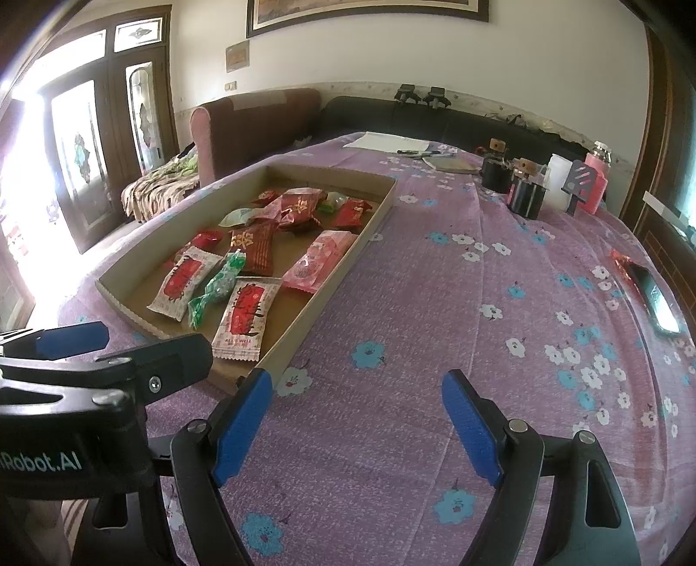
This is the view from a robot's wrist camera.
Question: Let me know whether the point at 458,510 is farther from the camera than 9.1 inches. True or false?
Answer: false

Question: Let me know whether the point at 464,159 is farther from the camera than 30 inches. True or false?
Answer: false

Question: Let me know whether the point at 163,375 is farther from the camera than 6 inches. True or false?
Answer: false

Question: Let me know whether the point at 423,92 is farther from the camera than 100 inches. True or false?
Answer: false

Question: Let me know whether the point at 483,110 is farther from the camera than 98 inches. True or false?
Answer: false

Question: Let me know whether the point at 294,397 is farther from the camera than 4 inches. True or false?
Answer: true

